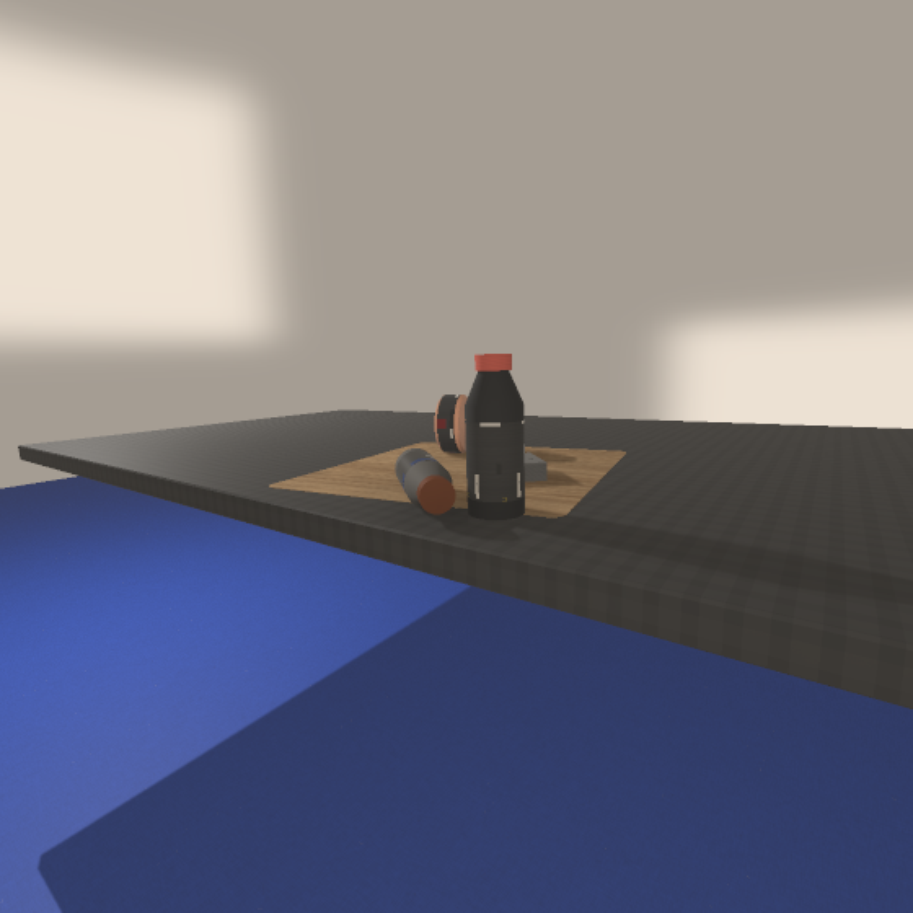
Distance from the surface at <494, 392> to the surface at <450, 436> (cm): 30.5
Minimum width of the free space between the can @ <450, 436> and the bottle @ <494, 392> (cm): 24.8
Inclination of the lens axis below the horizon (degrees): 10
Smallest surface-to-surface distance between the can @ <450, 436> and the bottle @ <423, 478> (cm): 16.8
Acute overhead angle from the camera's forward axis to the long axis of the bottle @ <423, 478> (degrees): 13
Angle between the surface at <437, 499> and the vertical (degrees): 0
